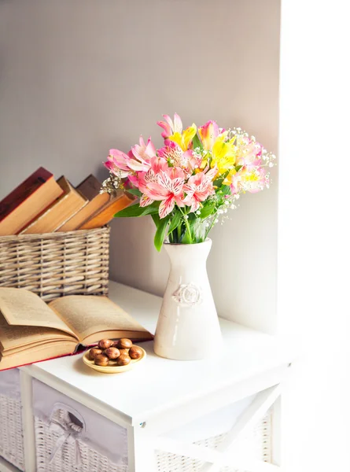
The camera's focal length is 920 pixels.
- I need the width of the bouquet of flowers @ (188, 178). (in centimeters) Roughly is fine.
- about 29 cm
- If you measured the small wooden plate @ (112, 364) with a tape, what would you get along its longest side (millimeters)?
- about 95 mm
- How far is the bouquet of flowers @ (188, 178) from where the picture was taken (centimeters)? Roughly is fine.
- about 147 cm
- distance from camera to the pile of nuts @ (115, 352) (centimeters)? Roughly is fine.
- about 151 cm
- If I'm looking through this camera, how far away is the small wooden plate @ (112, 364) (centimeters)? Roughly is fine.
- about 151 cm
